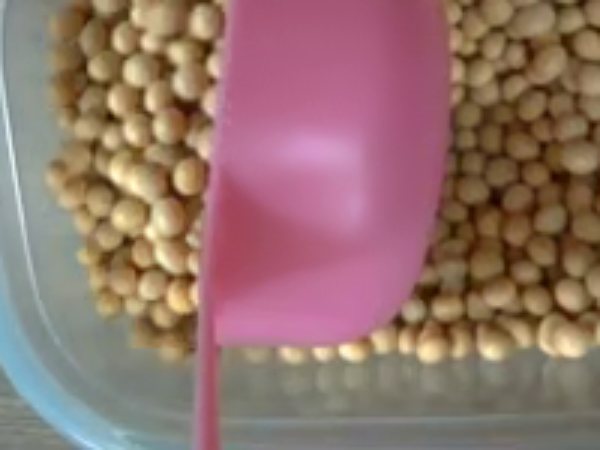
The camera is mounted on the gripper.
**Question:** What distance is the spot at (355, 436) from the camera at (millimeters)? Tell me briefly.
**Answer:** In camera coordinates, the spot at (355, 436) has a depth of 166 mm.

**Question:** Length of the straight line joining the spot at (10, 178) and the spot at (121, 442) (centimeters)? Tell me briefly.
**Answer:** A string stretched from the spot at (10, 178) to the spot at (121, 442) would measure 5.3 cm.

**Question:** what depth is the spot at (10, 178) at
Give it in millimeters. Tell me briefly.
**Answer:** Relative to the camera, the spot at (10, 178) sits at a depth of 178 mm.

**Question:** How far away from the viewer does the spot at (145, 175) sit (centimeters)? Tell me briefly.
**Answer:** Seen from the camera, the spot at (145, 175) lies at a depth of 19.2 cm.

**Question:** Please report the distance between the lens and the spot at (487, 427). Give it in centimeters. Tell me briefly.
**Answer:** The spot at (487, 427) sits 15.9 cm from the camera.

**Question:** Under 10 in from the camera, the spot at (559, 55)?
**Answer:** Yep.

